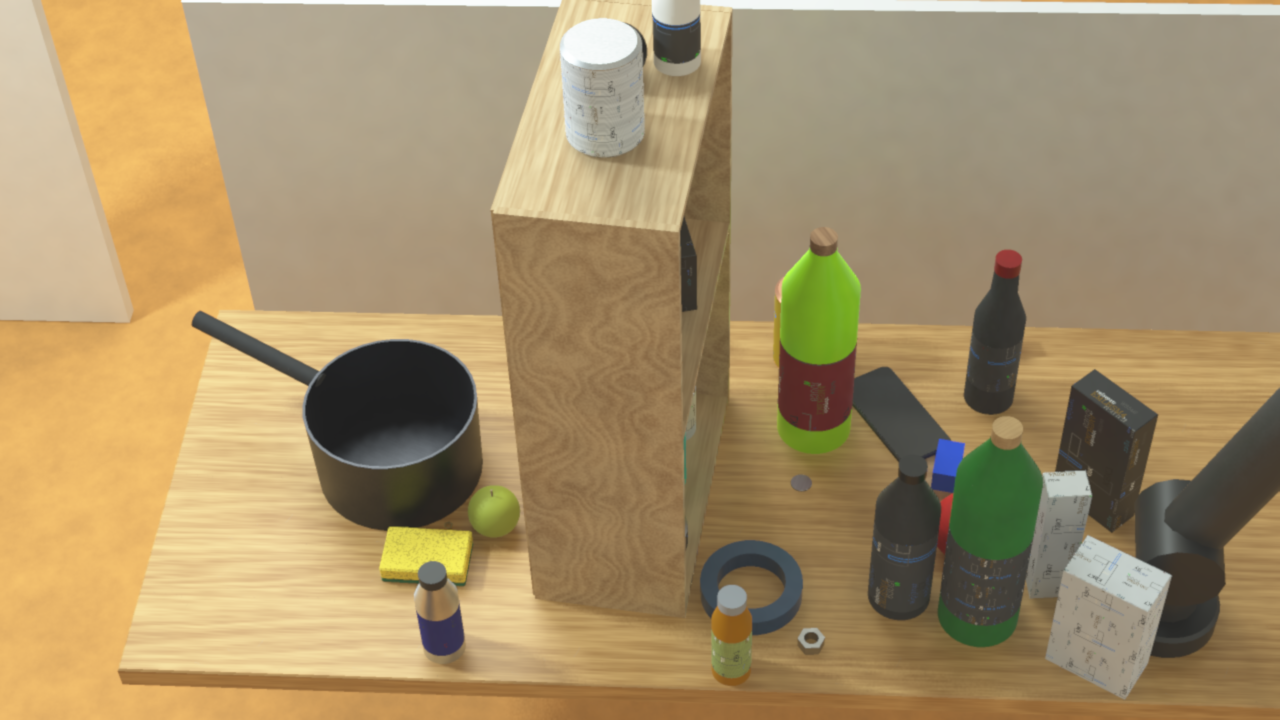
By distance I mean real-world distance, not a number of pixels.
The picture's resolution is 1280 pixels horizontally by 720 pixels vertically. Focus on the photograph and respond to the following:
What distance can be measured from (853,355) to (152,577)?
0.835 m

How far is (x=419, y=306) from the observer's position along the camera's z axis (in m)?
2.760

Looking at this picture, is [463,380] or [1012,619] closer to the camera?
[1012,619]

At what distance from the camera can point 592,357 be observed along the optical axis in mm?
1927

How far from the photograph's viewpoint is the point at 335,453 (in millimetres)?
2383

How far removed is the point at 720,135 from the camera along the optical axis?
2124 millimetres

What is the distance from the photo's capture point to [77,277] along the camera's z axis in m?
3.326

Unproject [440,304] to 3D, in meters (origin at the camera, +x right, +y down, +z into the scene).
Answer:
(-0.275, -0.076, 2.755)

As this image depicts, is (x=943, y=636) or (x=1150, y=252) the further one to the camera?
(x=1150, y=252)

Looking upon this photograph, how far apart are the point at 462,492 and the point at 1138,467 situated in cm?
76.4

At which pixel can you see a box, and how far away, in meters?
(1057,530), 2.127 meters

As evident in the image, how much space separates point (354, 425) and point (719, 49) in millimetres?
726

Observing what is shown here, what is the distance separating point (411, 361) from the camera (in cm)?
237.7

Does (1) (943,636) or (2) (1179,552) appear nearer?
(2) (1179,552)

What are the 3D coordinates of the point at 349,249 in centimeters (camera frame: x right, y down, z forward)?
(-39.0, -14.8, 268.8)

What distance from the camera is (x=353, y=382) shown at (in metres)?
2.378

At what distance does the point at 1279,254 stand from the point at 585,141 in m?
1.162

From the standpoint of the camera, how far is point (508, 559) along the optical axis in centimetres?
227.2
